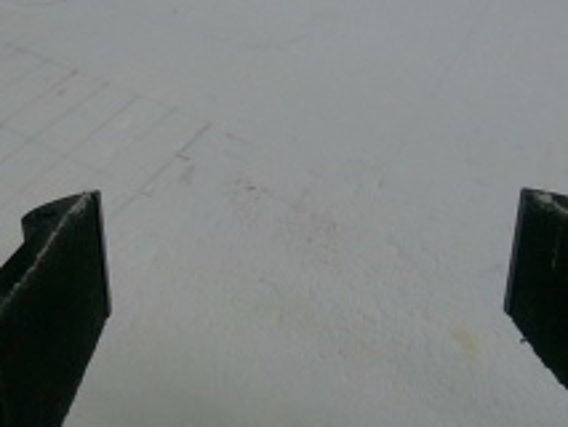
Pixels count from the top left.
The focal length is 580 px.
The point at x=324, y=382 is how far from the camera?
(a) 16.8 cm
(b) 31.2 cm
(a) 16.8 cm

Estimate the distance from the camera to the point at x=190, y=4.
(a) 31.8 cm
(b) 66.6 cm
(a) 31.8 cm

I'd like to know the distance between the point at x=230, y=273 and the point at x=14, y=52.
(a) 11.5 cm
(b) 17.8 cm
(b) 17.8 cm

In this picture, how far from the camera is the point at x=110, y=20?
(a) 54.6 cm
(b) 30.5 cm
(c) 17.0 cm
(b) 30.5 cm

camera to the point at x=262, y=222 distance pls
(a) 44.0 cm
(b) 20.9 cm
(b) 20.9 cm

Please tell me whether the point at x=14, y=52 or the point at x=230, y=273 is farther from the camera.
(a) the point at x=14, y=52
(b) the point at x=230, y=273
(a) the point at x=14, y=52

